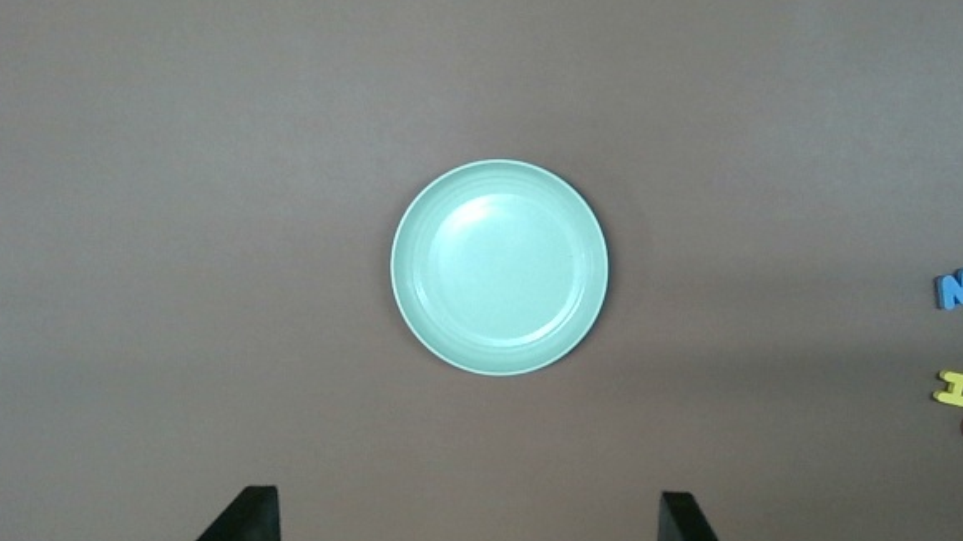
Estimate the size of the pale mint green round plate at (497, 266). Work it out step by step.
Real size: about 20.0 cm
Edge pixels: (391, 268), (608, 268)
Apparent size = 608 - 391 = 217 px
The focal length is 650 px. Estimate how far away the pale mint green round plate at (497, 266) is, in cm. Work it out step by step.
Depth = focal length * real size / apparent size = 650 * 20.0 / 217 = 59.9 cm
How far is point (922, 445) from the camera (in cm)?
61.7
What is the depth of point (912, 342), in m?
0.605
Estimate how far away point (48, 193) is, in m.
0.627
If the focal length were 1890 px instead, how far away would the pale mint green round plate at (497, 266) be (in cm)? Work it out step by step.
Depth = focal length * real size / apparent size = 1890 * 20.0 / 217 = 174.2 cm
